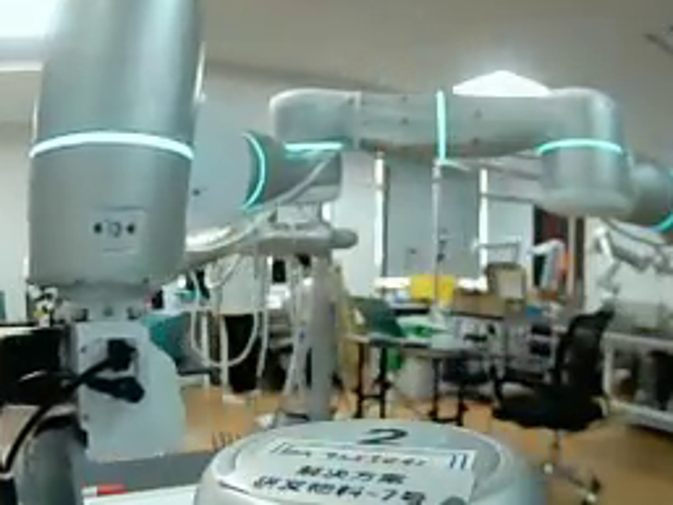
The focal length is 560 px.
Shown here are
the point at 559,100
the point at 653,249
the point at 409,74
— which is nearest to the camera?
the point at 559,100

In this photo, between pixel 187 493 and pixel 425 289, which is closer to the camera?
pixel 187 493

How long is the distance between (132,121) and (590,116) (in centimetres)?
62.4

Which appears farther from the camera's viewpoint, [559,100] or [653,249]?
[653,249]

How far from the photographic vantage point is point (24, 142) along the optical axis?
440.7 centimetres

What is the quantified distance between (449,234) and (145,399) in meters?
5.158

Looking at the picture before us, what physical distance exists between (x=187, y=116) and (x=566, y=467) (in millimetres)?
2692

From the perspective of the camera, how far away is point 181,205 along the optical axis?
1.016 feet

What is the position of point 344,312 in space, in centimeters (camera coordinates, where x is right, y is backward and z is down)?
(3.9, -278.8, 30.3)

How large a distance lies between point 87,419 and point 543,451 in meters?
3.329

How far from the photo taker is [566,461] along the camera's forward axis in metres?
2.768

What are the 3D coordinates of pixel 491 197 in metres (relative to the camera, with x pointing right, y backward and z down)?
(1.493, -5.301, -0.572)

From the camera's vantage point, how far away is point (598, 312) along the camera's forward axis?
2.310 m

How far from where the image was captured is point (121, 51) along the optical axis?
0.891 feet

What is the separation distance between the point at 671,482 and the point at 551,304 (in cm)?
227.3

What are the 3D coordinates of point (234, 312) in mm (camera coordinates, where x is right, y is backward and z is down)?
(-827, -4424, 471)

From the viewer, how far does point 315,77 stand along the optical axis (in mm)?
4313

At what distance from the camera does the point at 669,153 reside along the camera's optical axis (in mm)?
4608

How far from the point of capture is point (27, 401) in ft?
0.831

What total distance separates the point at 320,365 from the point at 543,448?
164.8cm

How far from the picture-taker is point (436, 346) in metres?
2.382

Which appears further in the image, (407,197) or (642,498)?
(407,197)

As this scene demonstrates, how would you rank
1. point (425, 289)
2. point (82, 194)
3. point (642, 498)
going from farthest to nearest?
point (425, 289) > point (642, 498) > point (82, 194)
